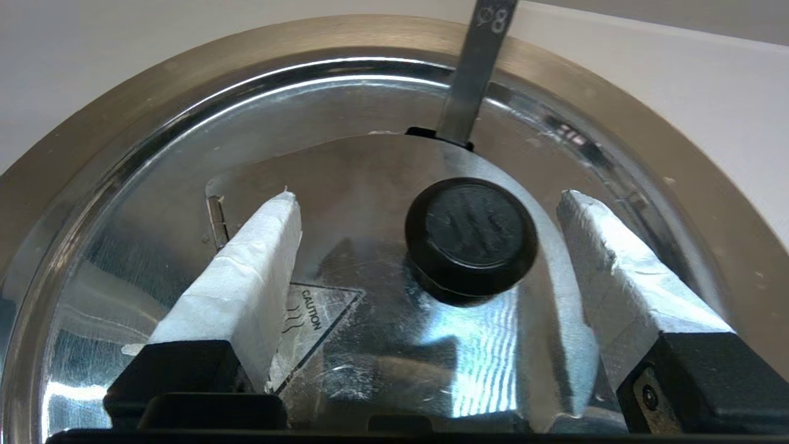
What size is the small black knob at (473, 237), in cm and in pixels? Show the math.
Physical size ≈ 4.0 cm
Edges: (405, 237), (536, 237)
Size in the image = 536 − 405 = 131 px
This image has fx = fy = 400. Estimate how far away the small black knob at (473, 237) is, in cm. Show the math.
Depth = focal length × physical size / size in the image = 400 × 4.0 / 131 = 12.2 cm
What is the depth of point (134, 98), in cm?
17.3
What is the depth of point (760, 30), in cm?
22.1
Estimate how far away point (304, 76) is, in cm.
18.9
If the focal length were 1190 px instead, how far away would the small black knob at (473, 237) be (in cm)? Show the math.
Depth = focal length × physical size / size in the image = 1190 × 4.0 / 131 = 36.3 cm
